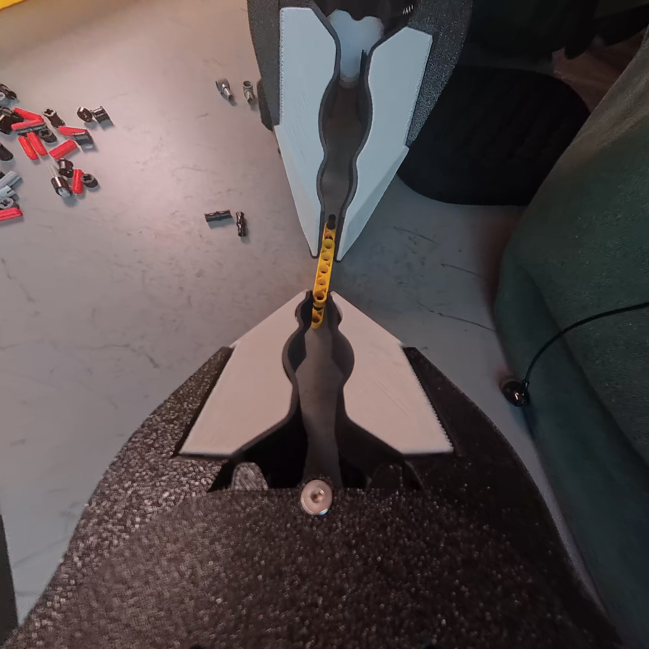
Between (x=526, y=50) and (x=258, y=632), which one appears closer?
(x=258, y=632)

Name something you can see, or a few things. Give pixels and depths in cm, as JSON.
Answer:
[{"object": "green upholstered seat", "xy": [579, 245], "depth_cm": 13.6}]

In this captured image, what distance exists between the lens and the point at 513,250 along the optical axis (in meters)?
0.17

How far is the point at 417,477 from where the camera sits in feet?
0.20

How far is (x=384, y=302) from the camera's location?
17.5 centimetres

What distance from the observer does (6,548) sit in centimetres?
11.5

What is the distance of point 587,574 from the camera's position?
144 millimetres

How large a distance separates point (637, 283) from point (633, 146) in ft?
0.20

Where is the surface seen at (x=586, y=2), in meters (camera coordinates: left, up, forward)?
(-0.206, 0.253, 0.214)

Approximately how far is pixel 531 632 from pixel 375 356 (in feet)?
0.21

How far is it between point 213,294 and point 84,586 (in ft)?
0.44

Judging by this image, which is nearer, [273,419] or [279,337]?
[273,419]

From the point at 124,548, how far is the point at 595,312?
0.19 meters

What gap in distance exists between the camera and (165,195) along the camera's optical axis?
0.18 m

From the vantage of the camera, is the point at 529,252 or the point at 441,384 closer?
the point at 441,384

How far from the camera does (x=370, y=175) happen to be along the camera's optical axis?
0.14 m

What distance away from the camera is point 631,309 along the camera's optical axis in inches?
4.73

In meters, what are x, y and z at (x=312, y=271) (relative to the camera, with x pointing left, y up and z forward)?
(0.007, 0.034, 0.175)
